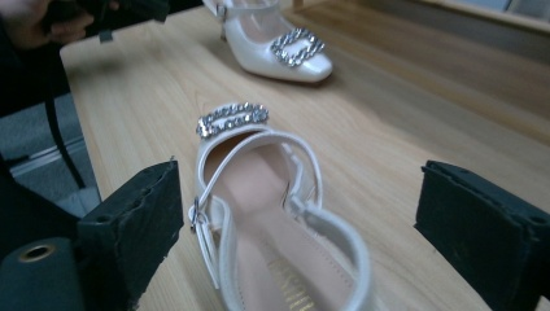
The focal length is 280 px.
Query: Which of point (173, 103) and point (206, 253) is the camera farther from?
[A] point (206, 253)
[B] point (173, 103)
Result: [B]
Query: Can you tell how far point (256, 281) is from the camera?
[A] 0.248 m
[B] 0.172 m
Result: [B]
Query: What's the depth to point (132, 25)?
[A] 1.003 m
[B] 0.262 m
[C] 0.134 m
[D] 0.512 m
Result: [D]
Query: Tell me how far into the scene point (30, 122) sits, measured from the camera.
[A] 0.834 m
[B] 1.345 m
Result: [B]
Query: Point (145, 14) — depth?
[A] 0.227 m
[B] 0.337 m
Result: [B]
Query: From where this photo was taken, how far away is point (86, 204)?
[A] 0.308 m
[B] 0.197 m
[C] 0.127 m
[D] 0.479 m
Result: [A]
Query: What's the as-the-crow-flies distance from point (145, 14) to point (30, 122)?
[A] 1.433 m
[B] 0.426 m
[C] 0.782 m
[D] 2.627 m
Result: [A]
